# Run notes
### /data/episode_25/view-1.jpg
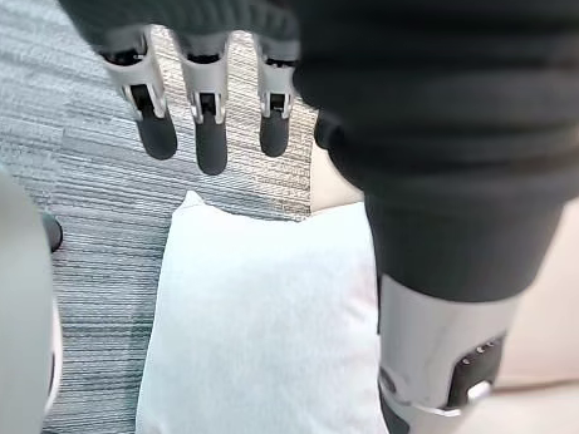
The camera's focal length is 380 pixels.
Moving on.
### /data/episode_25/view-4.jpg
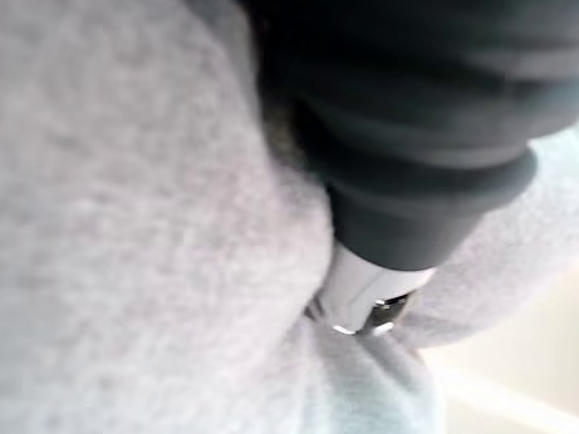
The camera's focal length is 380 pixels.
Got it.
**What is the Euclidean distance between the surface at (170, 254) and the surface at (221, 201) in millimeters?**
13

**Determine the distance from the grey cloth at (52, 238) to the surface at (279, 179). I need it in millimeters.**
40

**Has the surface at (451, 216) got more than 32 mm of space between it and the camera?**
Yes

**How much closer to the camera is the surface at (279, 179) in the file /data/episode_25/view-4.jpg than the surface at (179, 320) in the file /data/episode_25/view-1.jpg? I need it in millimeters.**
414

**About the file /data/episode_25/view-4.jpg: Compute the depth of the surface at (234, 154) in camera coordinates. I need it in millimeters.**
66

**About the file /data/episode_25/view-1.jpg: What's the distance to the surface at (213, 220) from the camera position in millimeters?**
549

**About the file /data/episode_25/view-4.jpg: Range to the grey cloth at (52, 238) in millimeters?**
48

